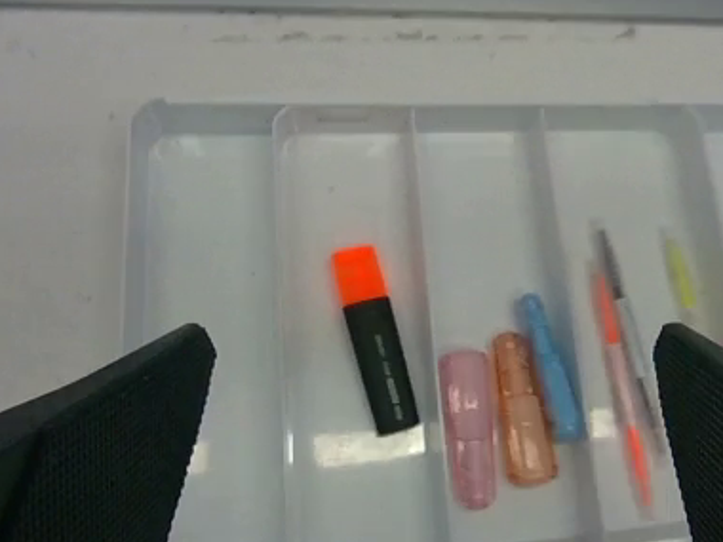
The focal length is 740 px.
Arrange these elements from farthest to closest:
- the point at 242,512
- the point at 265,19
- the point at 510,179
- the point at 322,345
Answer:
the point at 265,19 → the point at 510,179 → the point at 322,345 → the point at 242,512

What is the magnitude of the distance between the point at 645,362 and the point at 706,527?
13.06 inches

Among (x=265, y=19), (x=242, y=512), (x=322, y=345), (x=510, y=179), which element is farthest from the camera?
(x=265, y=19)

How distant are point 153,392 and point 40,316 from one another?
0.33m

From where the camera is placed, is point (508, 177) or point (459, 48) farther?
point (459, 48)

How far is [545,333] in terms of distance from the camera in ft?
1.35

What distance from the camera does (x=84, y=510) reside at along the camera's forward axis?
10.6 centimetres

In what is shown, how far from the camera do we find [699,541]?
0.379 ft

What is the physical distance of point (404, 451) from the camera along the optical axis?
408 millimetres

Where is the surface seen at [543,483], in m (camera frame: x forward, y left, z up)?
(0.404, -0.101, -0.118)

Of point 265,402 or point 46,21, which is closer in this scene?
point 265,402

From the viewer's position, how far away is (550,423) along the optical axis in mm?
403

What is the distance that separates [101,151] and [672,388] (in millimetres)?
394

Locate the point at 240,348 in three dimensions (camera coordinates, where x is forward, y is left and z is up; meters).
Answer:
(0.421, 0.065, -0.043)

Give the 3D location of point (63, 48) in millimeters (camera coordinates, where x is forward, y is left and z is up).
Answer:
(470, 178, 135)

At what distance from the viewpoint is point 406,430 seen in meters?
0.41

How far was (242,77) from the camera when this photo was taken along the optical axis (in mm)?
471

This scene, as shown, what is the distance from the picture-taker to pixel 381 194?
0.45 meters

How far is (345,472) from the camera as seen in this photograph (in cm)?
40.3

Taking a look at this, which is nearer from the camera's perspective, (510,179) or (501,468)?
(501,468)

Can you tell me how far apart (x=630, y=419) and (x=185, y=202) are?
11.27 inches

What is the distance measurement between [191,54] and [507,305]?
24.9cm

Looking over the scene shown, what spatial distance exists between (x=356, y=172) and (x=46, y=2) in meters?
0.22
